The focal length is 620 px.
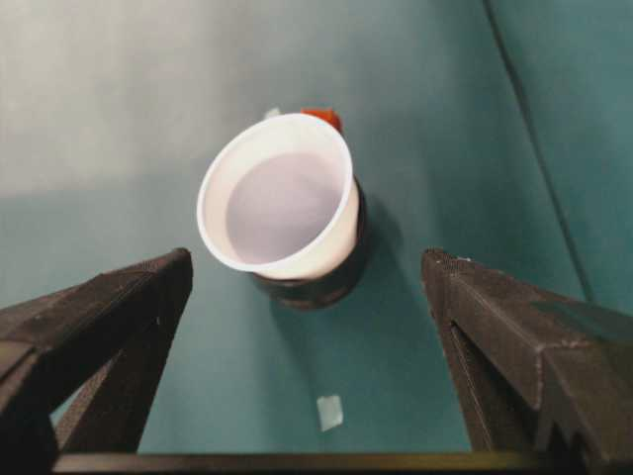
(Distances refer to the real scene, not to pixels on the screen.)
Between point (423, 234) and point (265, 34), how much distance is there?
18.2cm

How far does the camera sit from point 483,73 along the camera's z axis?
1.298ft

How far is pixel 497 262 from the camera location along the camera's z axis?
1.163 feet

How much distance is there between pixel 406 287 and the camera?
1.166 ft

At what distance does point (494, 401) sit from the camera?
0.322 feet

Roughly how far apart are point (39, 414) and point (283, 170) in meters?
0.27

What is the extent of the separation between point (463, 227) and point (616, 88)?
135 mm

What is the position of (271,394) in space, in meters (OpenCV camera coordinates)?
(-0.032, 0.071, 0.344)

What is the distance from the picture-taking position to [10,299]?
0.38 m

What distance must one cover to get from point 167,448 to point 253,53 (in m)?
0.26

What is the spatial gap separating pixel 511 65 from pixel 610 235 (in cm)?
12.7

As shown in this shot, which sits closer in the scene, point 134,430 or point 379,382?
point 134,430

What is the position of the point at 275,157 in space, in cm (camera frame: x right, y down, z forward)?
(-2.8, -5.6, 32.0)

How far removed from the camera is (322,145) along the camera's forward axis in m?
0.30

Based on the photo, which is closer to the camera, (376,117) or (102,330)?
(102,330)

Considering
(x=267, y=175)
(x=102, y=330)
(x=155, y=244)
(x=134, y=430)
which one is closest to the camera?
(x=102, y=330)

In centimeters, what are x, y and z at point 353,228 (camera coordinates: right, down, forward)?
(1.2, -1.9, 30.0)

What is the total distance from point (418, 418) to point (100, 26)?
0.35 metres

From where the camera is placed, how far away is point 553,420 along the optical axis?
0.07 meters

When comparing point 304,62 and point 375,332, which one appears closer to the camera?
point 375,332

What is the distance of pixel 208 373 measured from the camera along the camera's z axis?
1.155 feet

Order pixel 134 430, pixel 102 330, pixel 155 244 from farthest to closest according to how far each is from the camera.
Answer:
1. pixel 155 244
2. pixel 134 430
3. pixel 102 330

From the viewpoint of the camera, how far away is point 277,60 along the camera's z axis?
1.364ft
